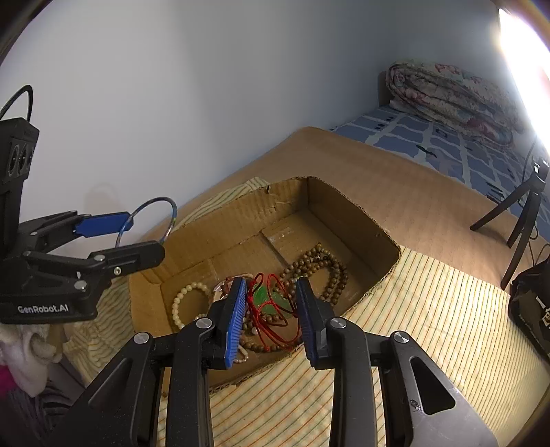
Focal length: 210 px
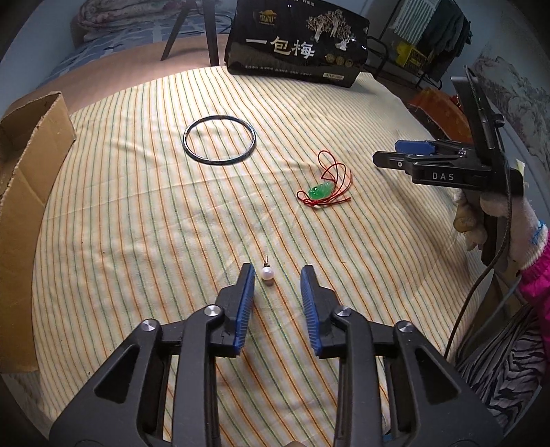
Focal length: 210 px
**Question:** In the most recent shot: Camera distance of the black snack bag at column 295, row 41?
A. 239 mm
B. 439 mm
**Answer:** A.

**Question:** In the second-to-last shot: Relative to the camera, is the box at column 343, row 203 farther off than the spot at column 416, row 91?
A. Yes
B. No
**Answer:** B.

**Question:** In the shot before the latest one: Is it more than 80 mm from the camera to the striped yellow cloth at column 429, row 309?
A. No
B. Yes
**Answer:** B.

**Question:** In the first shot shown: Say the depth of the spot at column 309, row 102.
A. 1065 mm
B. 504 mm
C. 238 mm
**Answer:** B.

